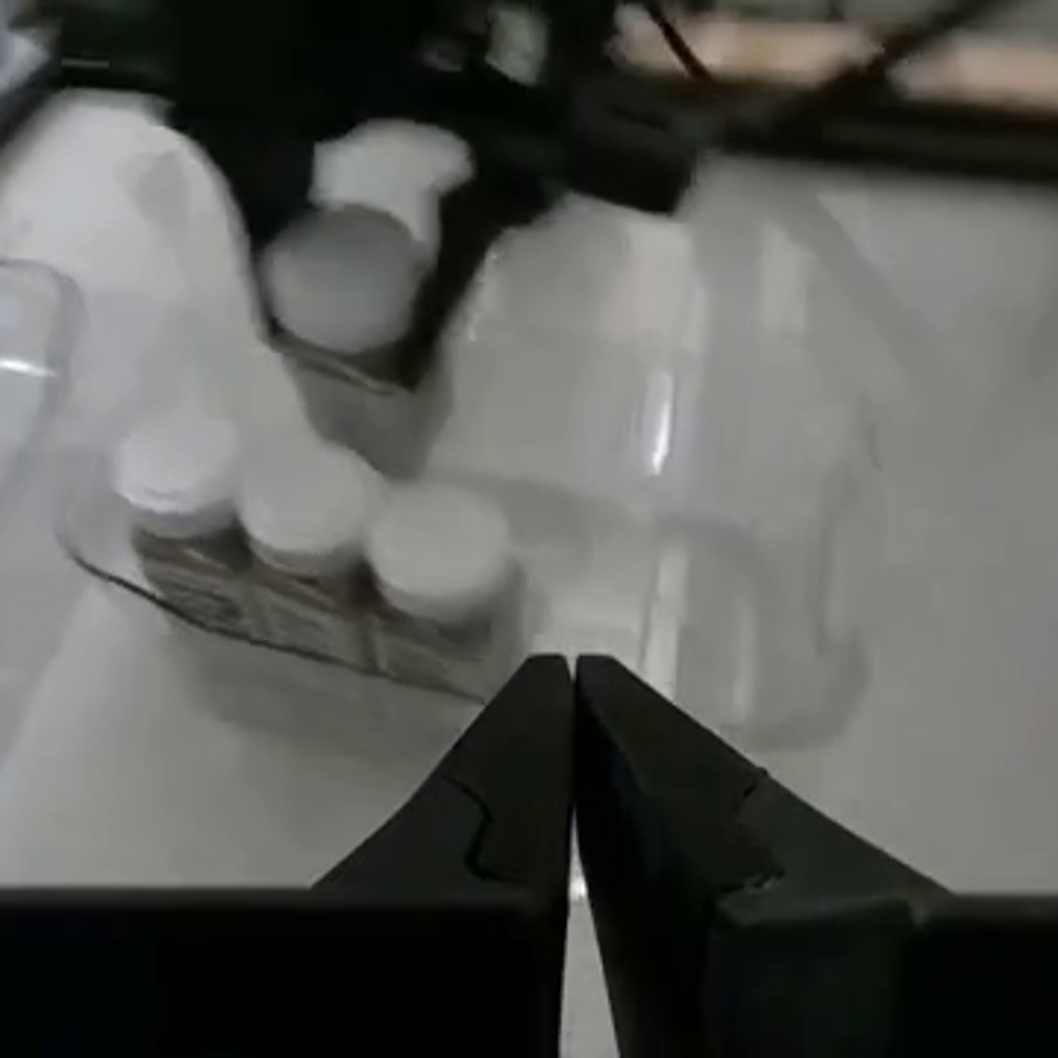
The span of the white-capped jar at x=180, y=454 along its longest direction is 7.5 centimeters.
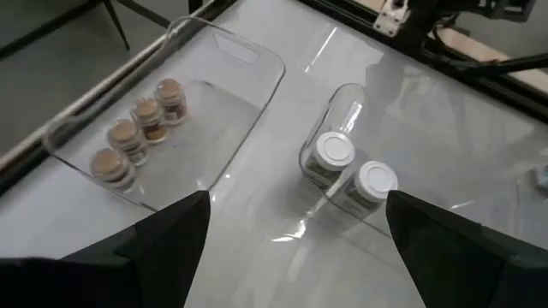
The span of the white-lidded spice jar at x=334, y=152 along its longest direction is 6.6 centimeters.
